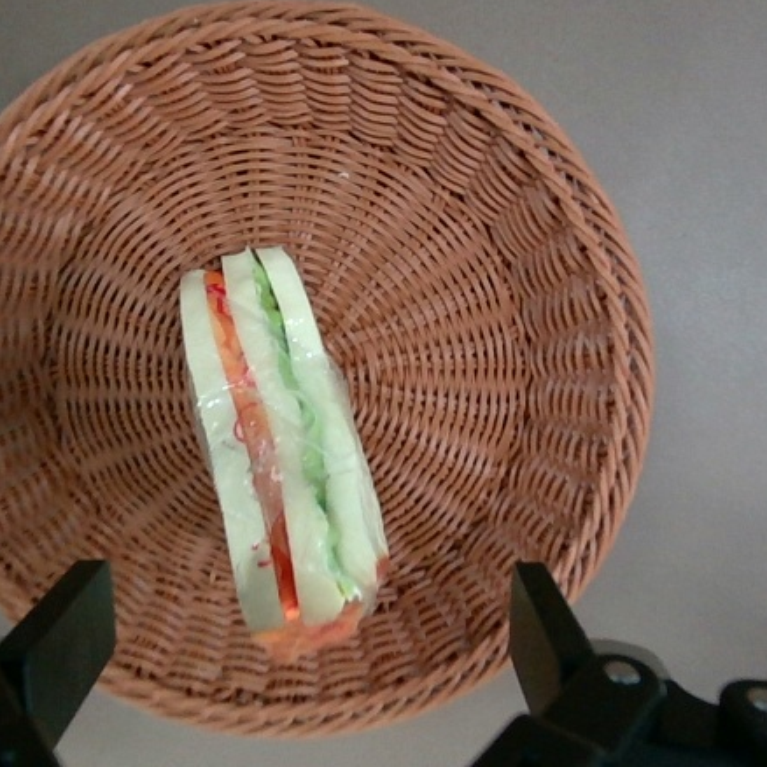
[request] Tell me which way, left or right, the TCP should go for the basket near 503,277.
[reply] right
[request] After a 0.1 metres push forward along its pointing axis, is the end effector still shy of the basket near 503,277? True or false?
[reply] true
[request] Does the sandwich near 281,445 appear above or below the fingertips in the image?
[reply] above
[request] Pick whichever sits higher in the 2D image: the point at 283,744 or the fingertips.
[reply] the fingertips
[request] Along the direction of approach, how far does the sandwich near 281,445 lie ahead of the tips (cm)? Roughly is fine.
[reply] 7 centimetres
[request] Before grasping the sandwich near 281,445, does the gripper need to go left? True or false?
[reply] true
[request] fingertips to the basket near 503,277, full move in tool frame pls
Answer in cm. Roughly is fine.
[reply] right 7 centimetres / up 6 centimetres / forward 15 centimetres
